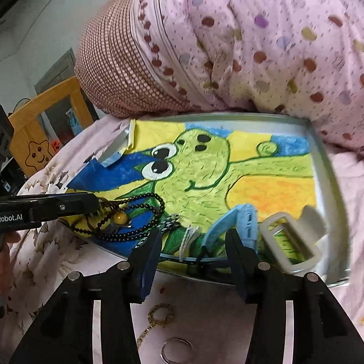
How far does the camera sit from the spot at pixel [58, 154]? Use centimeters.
37.0 centimeters.

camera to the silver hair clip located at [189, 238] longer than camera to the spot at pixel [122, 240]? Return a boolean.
False

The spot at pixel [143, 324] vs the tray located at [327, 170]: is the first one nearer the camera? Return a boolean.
True

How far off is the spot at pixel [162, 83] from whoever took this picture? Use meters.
0.284 meters.

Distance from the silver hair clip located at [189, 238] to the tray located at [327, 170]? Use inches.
7.2 inches.

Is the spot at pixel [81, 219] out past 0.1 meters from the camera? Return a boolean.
True

